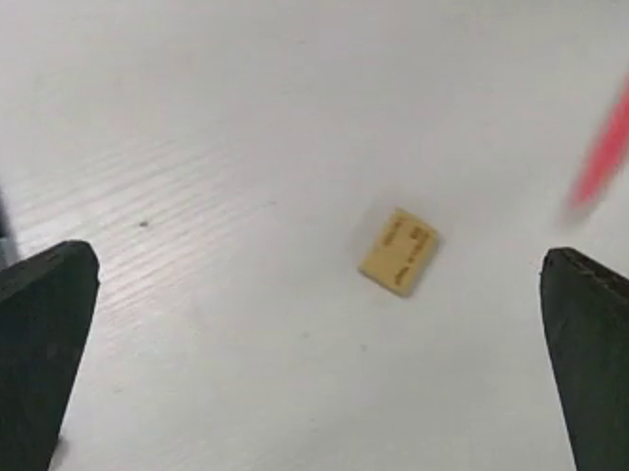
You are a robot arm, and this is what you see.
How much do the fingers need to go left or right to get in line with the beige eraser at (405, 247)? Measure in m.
0.033 m right to line up with the beige eraser at (405, 247).
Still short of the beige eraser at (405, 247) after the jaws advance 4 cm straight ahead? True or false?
True.
